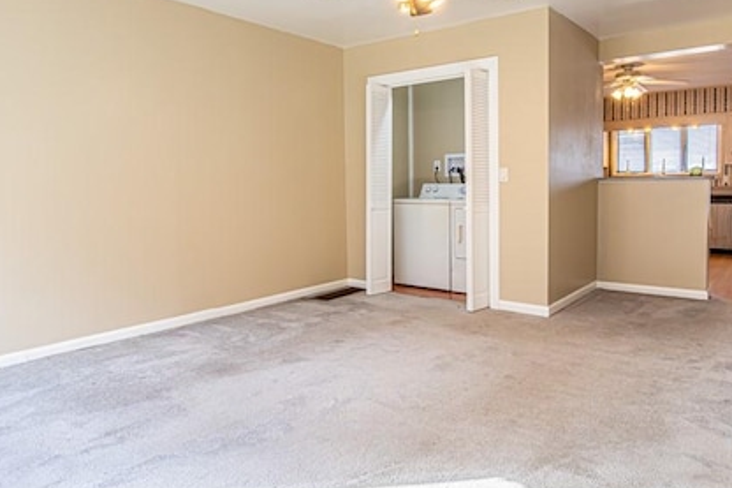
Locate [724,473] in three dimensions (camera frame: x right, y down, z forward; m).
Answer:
(1.33, 0.84, 2.11)

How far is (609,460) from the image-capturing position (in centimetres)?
222

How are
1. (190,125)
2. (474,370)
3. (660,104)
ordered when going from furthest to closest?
1. (660,104)
2. (190,125)
3. (474,370)

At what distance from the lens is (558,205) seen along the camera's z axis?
4719mm

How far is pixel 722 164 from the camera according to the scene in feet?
27.8

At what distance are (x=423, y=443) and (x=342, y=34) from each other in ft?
13.0

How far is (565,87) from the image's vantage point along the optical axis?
15.5 ft

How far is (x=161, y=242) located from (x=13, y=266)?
987 mm

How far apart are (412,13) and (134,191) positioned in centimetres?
229

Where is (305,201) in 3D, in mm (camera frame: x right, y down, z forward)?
(-583, -416, 5366)

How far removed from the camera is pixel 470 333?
160 inches

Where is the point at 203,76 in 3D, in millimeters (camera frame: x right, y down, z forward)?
(-1291, -1334, 4373)

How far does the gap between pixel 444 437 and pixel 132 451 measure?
1.30m

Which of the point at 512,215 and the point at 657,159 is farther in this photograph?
the point at 657,159

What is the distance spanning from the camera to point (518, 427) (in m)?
2.52

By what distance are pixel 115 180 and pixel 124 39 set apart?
0.99 meters

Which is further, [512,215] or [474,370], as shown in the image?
[512,215]

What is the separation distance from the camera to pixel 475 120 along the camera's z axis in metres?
4.67

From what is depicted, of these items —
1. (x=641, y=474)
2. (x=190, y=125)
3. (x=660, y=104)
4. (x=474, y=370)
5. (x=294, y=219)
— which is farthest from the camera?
(x=660, y=104)

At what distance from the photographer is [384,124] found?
5.60 m

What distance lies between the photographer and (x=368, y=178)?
18.2ft

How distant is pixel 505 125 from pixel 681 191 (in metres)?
1.91

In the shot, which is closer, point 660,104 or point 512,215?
point 512,215
